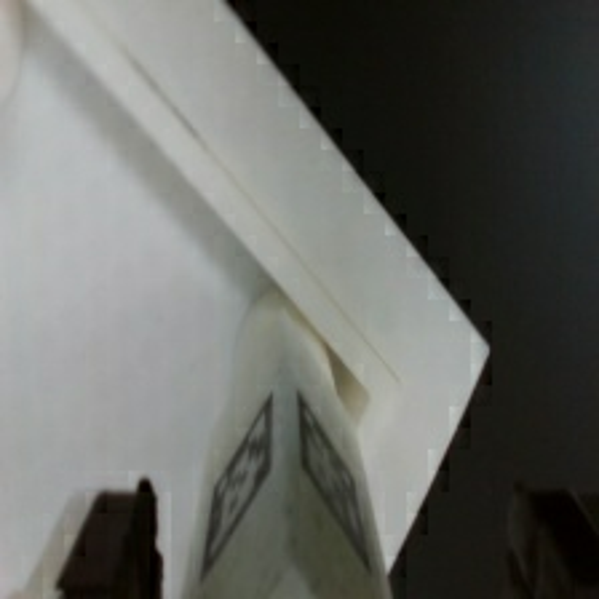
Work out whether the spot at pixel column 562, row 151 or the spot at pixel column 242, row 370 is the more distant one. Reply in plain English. The spot at pixel column 562, row 151 is further.
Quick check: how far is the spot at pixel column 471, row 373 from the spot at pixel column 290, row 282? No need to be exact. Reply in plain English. I'd say 6 cm.
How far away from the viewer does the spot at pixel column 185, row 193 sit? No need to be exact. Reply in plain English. The depth is 14 cm.
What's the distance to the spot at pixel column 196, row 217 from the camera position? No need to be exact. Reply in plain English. It's roughly 14 cm from the lens.
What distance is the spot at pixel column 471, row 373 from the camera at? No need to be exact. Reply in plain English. Depth: 13 cm.
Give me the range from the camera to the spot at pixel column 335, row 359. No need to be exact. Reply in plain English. 13 cm or so.
